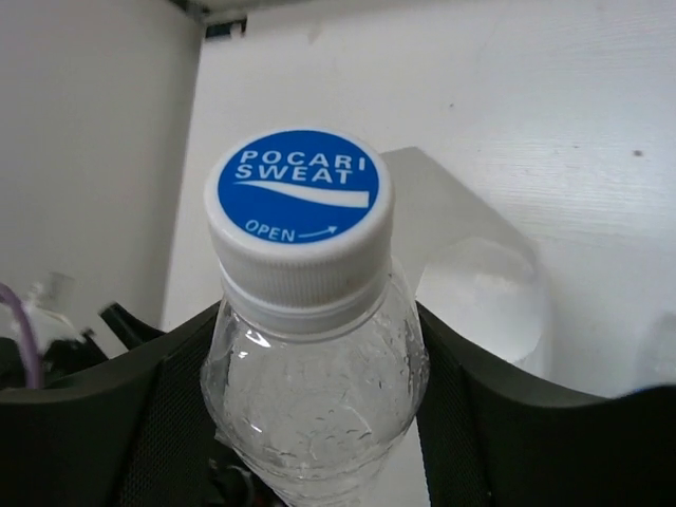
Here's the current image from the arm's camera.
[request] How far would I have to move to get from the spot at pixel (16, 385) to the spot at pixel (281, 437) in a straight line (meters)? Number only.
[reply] 0.295
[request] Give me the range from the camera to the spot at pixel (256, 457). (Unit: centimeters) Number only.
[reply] 10.9
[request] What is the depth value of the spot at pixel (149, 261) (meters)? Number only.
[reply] 0.818
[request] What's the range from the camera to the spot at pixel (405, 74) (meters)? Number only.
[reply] 0.547
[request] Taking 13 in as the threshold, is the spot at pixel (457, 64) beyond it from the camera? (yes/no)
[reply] Yes.
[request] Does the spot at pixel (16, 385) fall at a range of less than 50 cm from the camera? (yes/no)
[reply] Yes.
